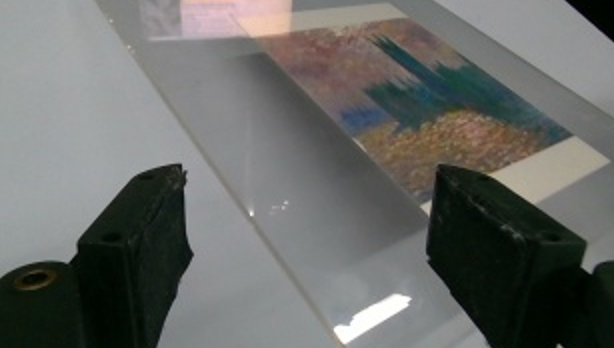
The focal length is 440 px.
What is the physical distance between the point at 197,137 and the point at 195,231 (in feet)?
0.187

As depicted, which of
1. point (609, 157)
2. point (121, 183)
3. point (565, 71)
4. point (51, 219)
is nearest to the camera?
point (51, 219)

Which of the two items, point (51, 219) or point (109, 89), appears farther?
point (109, 89)

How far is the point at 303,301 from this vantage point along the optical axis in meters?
0.196

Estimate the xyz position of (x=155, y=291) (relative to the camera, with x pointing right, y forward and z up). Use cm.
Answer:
(-2.8, 7.8, -2.2)

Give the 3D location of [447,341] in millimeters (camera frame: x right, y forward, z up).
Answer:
(67, 209, -81)

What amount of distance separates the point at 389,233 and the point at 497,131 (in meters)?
0.078

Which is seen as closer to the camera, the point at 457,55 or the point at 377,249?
the point at 377,249

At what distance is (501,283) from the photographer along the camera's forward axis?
80mm

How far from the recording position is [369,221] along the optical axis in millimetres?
236

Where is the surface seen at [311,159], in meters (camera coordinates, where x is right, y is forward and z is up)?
(0.002, 0.248, 0.008)

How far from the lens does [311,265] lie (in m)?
0.209

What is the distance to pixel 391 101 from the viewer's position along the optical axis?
0.254 metres

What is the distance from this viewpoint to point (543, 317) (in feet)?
0.251

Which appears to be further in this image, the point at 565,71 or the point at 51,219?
the point at 565,71

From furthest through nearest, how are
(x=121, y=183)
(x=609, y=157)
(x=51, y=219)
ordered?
(x=609, y=157) → (x=121, y=183) → (x=51, y=219)

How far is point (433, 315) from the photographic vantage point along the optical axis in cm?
21.5

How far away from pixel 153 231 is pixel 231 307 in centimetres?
11.5

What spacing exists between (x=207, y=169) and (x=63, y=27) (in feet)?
0.402

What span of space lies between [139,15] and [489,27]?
0.318 meters

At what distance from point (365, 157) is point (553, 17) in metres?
0.371

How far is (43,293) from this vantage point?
2.47 inches

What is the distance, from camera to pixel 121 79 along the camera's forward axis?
0.236m
